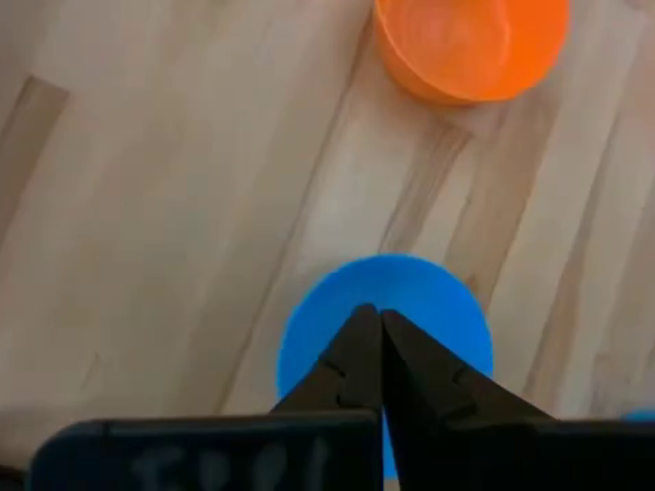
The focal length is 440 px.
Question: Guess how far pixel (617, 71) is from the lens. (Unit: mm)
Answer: 308 mm

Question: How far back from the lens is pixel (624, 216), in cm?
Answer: 31 cm

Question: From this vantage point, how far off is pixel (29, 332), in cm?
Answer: 24 cm

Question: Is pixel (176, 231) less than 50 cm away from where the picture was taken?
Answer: yes

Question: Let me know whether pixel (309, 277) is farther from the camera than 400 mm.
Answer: no

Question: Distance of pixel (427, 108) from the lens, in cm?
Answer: 28 cm

